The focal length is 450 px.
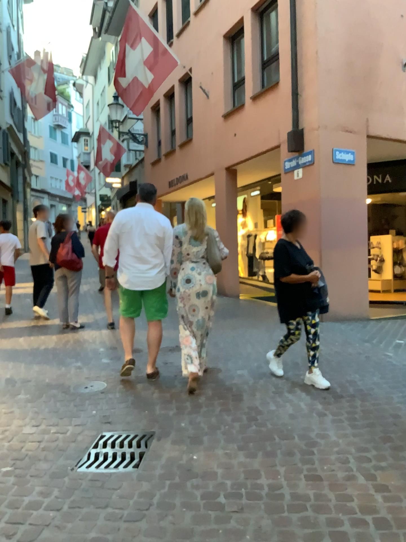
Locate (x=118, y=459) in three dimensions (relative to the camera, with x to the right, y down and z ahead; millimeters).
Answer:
(-483, 1120, 2621)

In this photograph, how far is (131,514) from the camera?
2.12 m

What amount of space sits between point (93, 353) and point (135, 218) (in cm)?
171

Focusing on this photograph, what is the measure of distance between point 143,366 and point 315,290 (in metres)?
1.66

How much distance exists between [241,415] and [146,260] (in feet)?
5.09

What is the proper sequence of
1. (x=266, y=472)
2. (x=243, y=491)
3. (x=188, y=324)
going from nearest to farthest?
1. (x=243, y=491)
2. (x=266, y=472)
3. (x=188, y=324)

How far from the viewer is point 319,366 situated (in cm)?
420

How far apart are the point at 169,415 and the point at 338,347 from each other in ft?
7.44

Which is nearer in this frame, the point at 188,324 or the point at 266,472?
the point at 266,472

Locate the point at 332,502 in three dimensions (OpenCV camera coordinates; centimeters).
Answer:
(62, 112, 216)

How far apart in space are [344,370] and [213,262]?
152 cm

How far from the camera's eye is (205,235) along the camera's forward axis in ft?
13.3

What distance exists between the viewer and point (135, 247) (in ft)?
13.1

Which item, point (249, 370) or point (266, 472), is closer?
point (266, 472)

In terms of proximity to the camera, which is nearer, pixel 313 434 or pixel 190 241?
pixel 313 434

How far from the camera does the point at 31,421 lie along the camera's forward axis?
125 inches

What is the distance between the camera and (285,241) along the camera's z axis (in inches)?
151

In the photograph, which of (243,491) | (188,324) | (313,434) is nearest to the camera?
(243,491)

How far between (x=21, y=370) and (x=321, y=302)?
2818 millimetres

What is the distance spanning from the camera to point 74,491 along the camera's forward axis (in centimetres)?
232

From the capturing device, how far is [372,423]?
2994mm

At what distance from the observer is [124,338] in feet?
13.6

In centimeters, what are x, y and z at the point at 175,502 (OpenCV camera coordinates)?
(-13, 115, 220)
